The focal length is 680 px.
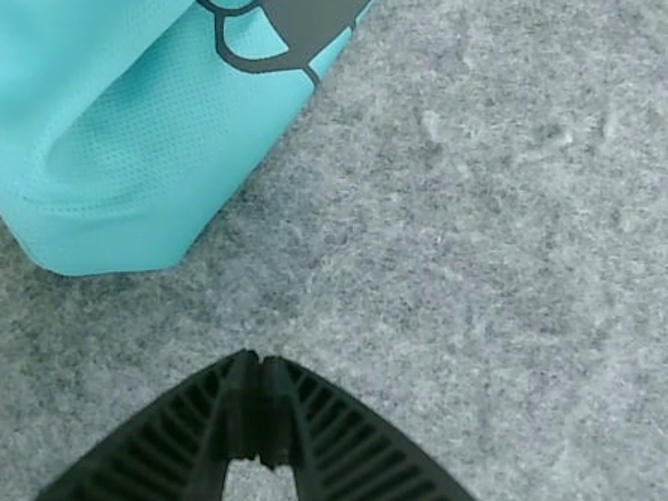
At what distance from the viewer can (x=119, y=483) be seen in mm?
92

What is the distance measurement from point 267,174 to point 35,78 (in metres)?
0.076

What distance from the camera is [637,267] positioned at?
0.646ft

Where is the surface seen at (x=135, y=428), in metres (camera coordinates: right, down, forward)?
(-0.030, 0.027, 0.103)

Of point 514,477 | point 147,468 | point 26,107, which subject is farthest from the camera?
point 514,477

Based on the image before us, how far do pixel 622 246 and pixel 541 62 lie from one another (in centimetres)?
6.2

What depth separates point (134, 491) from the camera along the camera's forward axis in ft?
0.298

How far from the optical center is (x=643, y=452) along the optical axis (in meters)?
0.186

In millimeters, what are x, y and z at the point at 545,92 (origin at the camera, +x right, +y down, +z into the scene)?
(65, -49, 209)

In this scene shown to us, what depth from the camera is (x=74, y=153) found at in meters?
0.149

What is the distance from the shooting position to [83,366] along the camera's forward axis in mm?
189

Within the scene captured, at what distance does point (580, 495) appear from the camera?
18.3 centimetres

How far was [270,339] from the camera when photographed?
7.53 inches

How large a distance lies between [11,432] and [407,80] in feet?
0.499

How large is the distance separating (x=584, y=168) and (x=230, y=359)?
0.130 m

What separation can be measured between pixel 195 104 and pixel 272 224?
5.1cm

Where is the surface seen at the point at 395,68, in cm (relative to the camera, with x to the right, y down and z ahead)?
(1.9, -5.7, 21.1)

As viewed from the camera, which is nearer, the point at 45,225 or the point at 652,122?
the point at 45,225

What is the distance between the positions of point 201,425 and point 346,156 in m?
0.114

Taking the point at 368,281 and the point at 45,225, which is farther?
the point at 368,281

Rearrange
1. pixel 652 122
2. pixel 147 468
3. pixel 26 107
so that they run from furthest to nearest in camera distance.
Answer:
pixel 652 122 → pixel 26 107 → pixel 147 468

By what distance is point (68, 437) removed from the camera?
0.608 feet

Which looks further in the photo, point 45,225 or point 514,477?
point 514,477
